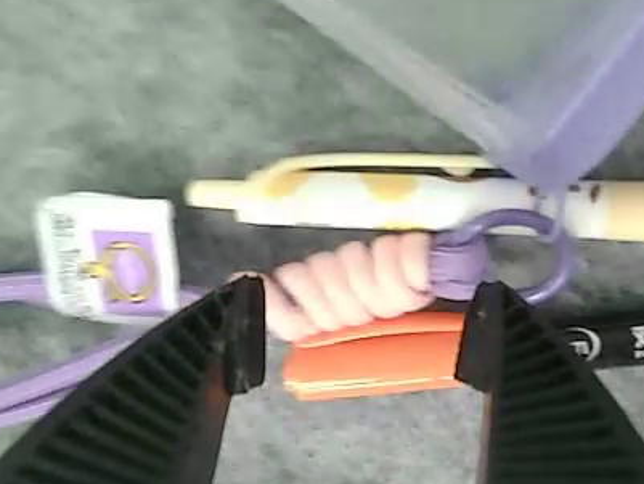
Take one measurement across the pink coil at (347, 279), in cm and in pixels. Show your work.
True span ≈ 1.7 cm
Endpoints: (339, 246), (360, 325)
Span in pixels = √((360 − 339)² + (325 − 246)²) = 82 px
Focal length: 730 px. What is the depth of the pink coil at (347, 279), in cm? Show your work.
Distance from the camera = focal length × true span ÷ span in pixels = 730 × 1.7 ÷ 82 = 15.1 cm
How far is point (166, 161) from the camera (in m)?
0.164
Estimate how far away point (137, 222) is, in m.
0.161
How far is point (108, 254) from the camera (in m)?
0.166
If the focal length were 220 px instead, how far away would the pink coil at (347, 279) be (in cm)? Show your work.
Distance from the camera = focal length × true span ÷ span in pixels = 220 × 1.7 ÷ 82 = 4.6 cm
